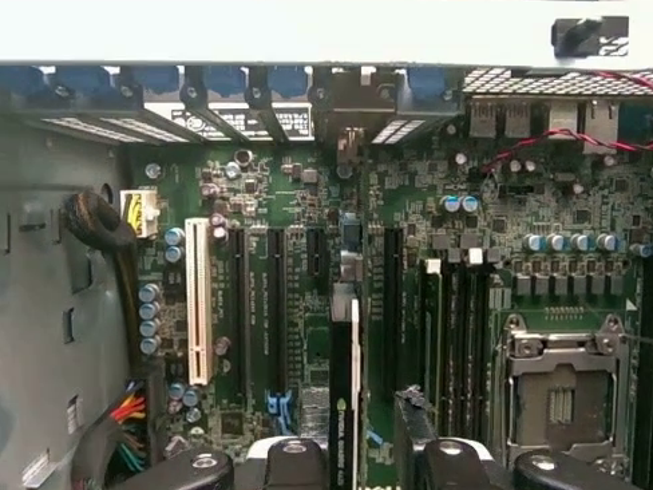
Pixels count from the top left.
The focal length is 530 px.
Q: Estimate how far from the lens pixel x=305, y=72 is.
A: about 158 mm
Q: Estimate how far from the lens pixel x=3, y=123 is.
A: about 176 mm
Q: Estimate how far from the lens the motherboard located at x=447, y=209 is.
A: about 272 mm
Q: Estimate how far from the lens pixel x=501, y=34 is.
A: about 127 mm
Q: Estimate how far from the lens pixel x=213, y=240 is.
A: about 279 mm
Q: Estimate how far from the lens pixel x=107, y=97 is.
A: about 167 mm
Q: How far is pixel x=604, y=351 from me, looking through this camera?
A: about 282 mm
